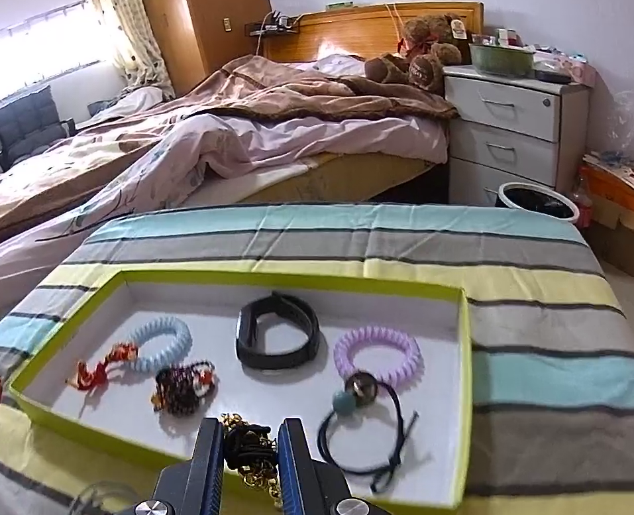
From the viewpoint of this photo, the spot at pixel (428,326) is 266 millimetres away.
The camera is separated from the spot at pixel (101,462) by 192 millimetres.
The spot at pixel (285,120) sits 1079 millimetres from the camera.
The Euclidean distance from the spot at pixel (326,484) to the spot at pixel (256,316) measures 202 millimetres.
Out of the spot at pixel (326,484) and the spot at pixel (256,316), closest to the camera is the spot at pixel (326,484).
